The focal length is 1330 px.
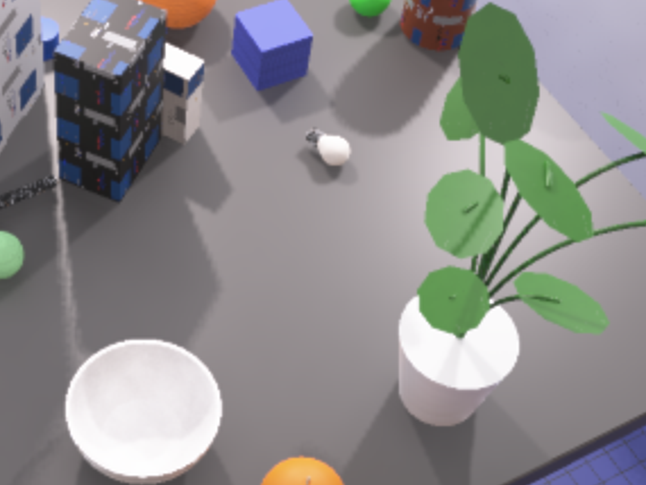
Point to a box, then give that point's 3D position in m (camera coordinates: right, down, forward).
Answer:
(109, 94), at (-0.171, -0.119, 1.051)

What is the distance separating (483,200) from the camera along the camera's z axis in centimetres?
83.6

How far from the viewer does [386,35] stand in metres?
1.326

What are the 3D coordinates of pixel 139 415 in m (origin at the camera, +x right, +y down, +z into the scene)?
(-0.144, 0.136, 1.035)

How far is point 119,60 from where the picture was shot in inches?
40.94

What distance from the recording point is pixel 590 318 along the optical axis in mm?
939

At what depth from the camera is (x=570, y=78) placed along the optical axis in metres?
1.834

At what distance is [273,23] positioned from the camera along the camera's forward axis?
1.240 m

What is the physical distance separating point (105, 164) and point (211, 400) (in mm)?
240

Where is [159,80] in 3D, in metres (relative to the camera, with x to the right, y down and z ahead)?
(-0.141, -0.140, 1.135)

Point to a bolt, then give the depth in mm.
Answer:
[10,198], 1130 mm

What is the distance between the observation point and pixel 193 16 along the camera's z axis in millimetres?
1262

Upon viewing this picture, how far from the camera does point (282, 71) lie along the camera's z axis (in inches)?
49.41
